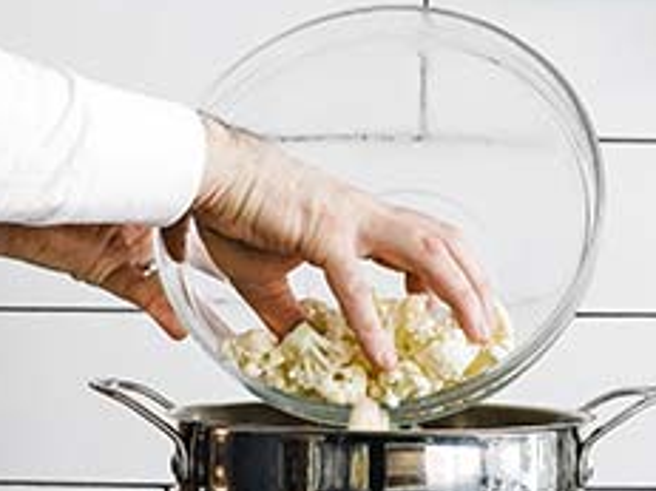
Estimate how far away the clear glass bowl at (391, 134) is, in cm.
85.5
